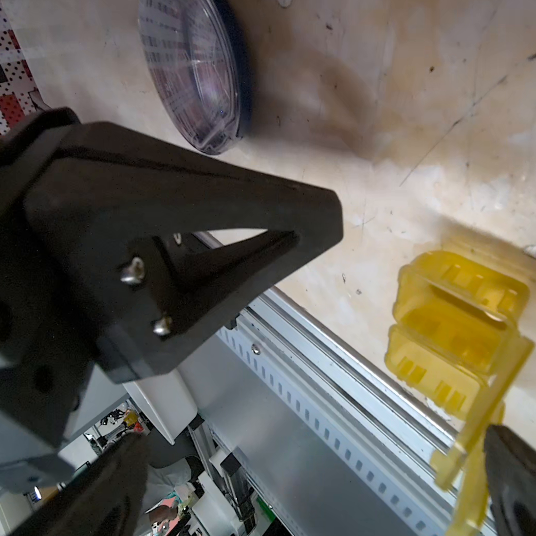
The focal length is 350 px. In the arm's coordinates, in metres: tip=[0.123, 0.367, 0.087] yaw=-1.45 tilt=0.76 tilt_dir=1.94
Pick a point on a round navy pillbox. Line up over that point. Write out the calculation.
Round navy pillbox: at (194, 55)
Going straight down, the gripper lands at: (446, 303)
Offset right in the picture ~ -0.126 m
Offset up in the picture ~ 0.075 m
Picture right, in the arm's axes = (cos(yaw), sin(yaw)) = (cos(-1.45), sin(-1.45)) = (0.121, -0.993)
Picture up, in the arm's axes = (-sin(yaw), cos(yaw)) = (0.993, 0.121)
Move = offset right * picture right + offset up * picture up = -0.126 * (0.121, -0.993) + 0.075 * (0.993, 0.121) = (0.059, 0.134) m
New position = tip + move = (0.123, 0.367) + (0.059, 0.134) = (0.182, 0.501) m
Distance to move = sqrt(0.059**2 + 0.134**2) = 0.146 m
Lined up to begin with (within 0.02 m)? 0.146 >= 0.02, so no
